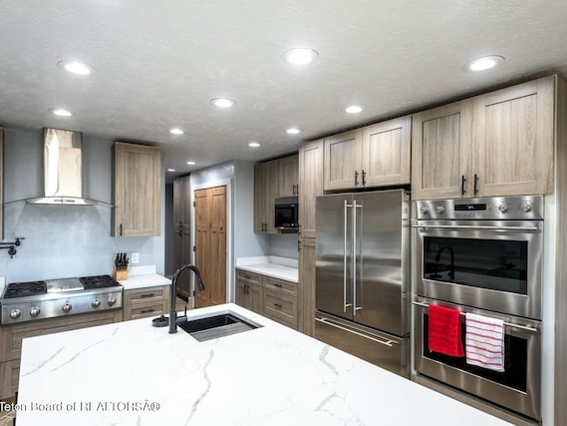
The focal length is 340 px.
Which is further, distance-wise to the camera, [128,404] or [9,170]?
[9,170]

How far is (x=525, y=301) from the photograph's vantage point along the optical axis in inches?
78.9

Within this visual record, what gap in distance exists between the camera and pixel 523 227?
2.00m

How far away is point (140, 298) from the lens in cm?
334

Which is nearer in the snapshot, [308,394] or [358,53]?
[308,394]

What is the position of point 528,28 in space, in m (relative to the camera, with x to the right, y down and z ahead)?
(1.06, -0.80, 1.50)

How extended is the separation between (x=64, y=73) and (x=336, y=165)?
224 cm

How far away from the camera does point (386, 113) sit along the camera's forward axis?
2.70m

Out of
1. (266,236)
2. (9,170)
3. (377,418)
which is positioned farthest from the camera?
(266,236)

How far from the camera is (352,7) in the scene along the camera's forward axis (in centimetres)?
135

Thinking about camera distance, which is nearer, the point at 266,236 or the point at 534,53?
the point at 534,53

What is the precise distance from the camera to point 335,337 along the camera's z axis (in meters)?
3.15

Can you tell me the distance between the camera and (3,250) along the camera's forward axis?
10.4 ft

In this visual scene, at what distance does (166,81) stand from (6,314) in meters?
2.27

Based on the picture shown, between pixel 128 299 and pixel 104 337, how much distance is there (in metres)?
1.57

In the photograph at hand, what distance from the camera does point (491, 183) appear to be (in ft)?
7.02

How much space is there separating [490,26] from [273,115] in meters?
1.61

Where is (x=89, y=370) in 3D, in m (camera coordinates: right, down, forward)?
(-0.83, 0.67, 1.42)

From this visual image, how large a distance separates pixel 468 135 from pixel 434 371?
1.64 m

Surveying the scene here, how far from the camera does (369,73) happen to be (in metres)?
1.97

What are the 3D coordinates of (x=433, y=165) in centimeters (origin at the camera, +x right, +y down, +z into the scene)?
(107, -34, 245)

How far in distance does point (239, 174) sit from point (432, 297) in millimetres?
3145

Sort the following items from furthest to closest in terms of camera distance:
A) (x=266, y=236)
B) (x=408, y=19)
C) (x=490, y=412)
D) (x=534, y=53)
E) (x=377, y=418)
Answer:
(x=266, y=236) > (x=490, y=412) > (x=534, y=53) > (x=408, y=19) > (x=377, y=418)
